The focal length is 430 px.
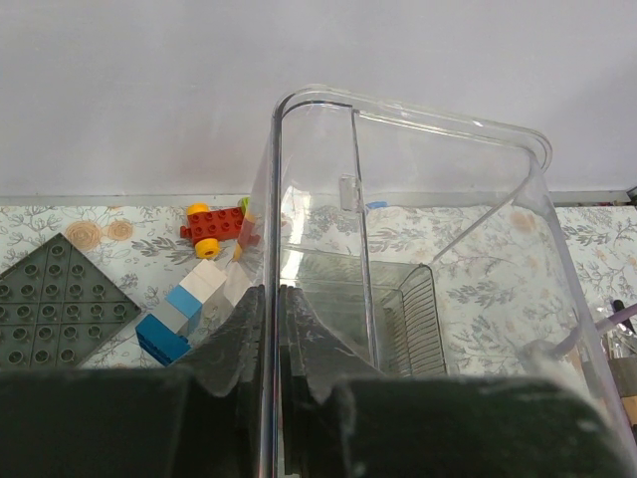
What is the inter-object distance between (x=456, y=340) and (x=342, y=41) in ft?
0.863

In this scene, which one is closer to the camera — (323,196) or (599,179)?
(323,196)

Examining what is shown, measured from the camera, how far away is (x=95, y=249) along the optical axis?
0.460 m

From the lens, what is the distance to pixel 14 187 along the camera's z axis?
17.86 inches

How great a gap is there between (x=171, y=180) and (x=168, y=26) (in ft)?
0.670

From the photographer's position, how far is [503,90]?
479 mm

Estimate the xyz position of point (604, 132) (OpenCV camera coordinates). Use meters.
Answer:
(0.383, -0.142, 0.604)

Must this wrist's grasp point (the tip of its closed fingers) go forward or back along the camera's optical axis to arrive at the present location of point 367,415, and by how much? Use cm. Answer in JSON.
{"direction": "back", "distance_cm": 11.6}

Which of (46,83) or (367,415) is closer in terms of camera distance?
(367,415)

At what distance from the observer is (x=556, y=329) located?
25.0 centimetres

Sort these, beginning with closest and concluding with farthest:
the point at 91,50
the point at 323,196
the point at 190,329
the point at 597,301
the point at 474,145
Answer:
1. the point at 323,196
2. the point at 474,145
3. the point at 91,50
4. the point at 190,329
5. the point at 597,301

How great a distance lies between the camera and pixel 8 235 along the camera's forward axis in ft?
1.438

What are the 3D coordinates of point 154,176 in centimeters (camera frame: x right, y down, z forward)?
(-19.1, -7.2, 48.5)

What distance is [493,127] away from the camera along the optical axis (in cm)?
25.5

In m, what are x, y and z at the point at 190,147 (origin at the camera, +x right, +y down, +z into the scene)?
(-0.139, -0.099, 0.455)

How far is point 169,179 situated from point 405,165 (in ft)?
1.114

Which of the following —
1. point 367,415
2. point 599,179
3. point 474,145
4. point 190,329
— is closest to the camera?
point 367,415

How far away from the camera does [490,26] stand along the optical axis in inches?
15.63

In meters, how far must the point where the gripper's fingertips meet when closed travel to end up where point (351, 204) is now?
0.077

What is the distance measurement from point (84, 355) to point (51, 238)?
0.136 meters

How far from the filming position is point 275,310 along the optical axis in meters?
0.124

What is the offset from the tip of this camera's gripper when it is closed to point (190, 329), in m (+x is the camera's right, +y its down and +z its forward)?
(-0.111, 0.068, 0.261)

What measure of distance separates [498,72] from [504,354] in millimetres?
308

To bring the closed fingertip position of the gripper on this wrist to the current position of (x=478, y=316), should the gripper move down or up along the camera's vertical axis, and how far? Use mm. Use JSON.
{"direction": "down", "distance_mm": 30}

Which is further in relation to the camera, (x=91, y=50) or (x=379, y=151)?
(x=91, y=50)

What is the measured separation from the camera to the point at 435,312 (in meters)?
0.304

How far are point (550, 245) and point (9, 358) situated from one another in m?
0.456
